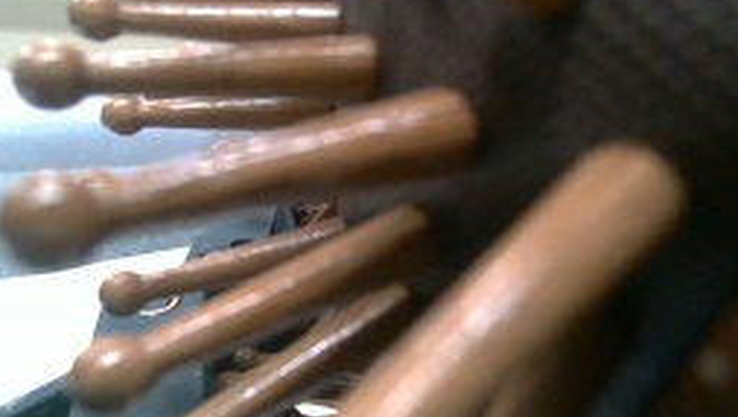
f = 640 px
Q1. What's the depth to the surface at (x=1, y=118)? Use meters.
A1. 1.359 m

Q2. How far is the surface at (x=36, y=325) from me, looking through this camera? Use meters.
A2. 0.334 m

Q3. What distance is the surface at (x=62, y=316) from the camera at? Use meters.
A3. 0.345 m

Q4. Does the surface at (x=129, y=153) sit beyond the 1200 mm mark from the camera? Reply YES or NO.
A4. YES

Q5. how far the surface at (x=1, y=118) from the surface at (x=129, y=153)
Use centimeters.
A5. 31.2 cm

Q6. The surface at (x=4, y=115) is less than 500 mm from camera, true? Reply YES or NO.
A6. NO

